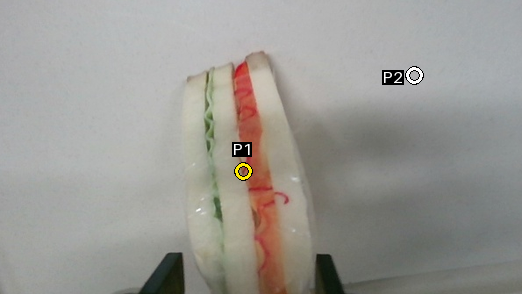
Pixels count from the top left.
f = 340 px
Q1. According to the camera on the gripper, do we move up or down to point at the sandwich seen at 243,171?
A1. up

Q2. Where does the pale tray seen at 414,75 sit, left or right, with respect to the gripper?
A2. right

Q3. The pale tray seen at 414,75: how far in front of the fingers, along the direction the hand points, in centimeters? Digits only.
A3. 4.1

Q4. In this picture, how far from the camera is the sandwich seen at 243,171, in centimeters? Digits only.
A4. 14.1

